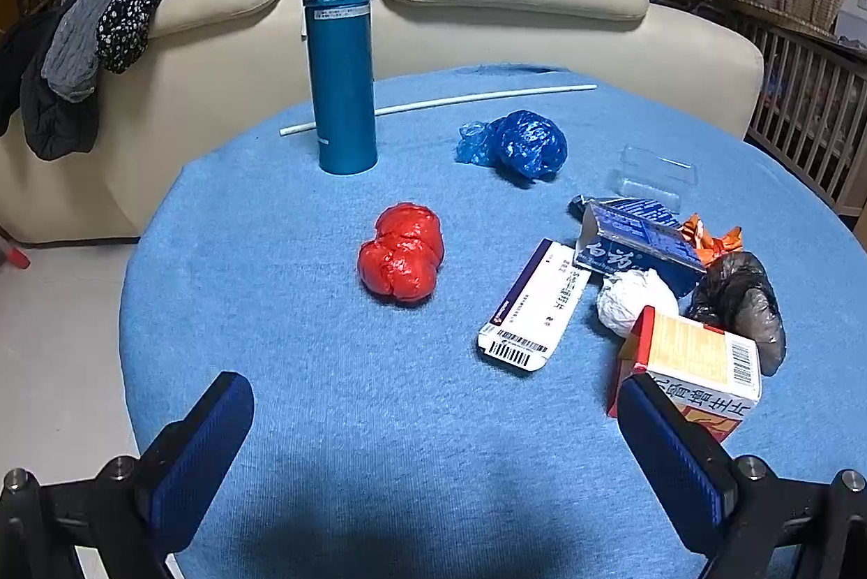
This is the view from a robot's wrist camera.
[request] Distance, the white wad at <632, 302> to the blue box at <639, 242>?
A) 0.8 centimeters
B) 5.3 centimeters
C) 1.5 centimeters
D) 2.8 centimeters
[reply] B
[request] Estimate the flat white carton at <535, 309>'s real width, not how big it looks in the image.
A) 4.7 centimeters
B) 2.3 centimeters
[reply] A
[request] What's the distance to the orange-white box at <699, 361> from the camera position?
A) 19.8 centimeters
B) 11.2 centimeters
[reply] A
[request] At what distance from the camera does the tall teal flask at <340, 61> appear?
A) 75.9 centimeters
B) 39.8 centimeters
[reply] B
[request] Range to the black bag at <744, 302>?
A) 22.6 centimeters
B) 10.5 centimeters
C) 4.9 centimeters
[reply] A
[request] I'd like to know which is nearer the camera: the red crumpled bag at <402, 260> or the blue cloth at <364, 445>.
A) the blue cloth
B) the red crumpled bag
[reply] A
